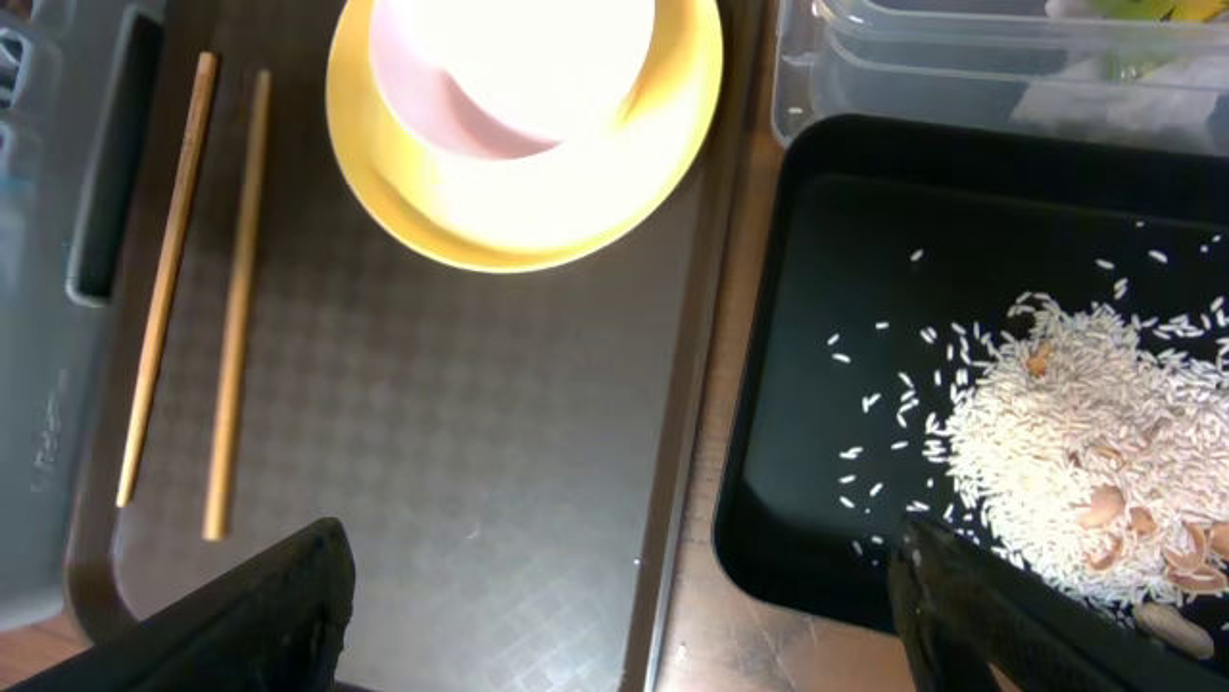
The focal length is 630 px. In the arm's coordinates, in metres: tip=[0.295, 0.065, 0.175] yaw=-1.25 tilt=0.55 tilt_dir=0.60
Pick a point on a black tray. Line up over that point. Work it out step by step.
Black tray: pixel (867, 289)
Going straight down, the gripper lands at: (680, 463)
Gap right in the picture ≈ 0.080 m
Gap up in the picture ≈ 0.077 m
Picture right, in the arm's axes = (cos(yaw), sin(yaw)) = (cos(-1.25), sin(-1.25)) = (0.315, -0.949)
Picture up, in the arm's axes = (-sin(yaw), cos(yaw)) = (0.949, 0.315)
Move = gap right · picture right + gap up · picture up = 0.080 · (0.315, -0.949) + 0.077 · (0.949, 0.315) = (0.098, -0.052) m
Goal = tip + move = (0.295, 0.065) + (0.098, -0.052) = (0.393, 0.013) m
Distance to move = √(0.098² + (-0.052)²) = 0.111 m
Already lined up (within 0.02 m)? 0.111 ≥ 0.02, so no
